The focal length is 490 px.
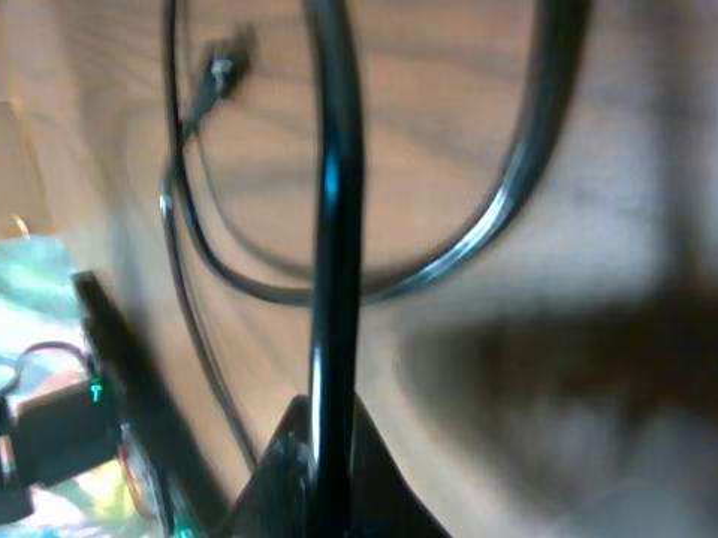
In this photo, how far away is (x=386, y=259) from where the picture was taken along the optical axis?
0.10m

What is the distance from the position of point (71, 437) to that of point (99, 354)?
0.07 meters

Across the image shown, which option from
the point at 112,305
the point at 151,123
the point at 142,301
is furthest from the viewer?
the point at 112,305

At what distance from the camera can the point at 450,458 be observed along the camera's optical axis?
0.10 m

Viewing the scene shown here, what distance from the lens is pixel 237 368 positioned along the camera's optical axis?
0.18m

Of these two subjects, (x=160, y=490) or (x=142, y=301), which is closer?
(x=160, y=490)

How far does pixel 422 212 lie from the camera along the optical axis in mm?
84

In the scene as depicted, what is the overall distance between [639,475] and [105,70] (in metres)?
0.27

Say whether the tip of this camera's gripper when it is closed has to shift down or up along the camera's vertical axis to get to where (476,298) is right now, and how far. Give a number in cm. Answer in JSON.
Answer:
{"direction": "up", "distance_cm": 3.0}

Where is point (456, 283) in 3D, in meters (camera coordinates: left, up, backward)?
(-0.016, -0.002, -0.082)

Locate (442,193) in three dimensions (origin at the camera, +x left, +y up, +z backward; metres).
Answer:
(-0.013, 0.012, -0.080)

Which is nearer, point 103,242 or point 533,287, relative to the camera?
point 533,287

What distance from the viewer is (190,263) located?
0.654 feet

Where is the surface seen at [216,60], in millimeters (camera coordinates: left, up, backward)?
(38, 56, -127)

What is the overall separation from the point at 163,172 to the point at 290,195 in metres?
0.11

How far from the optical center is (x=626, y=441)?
0.07 meters

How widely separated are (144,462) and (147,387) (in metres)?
0.06

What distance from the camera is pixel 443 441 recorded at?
0.10m

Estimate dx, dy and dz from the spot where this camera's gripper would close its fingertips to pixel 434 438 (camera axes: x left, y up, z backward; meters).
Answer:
(-0.024, 0.001, -0.003)

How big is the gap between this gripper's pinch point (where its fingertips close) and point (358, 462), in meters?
0.03

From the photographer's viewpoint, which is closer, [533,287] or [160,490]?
[533,287]

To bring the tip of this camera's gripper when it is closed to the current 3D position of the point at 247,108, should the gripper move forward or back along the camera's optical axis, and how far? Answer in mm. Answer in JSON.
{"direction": "forward", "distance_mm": 31}

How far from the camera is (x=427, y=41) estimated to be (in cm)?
7.4

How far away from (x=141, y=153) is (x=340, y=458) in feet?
0.65

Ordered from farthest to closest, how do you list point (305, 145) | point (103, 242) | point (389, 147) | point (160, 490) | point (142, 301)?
point (103, 242), point (142, 301), point (160, 490), point (305, 145), point (389, 147)

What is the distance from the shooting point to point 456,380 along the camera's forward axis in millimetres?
88

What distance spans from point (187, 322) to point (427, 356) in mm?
162
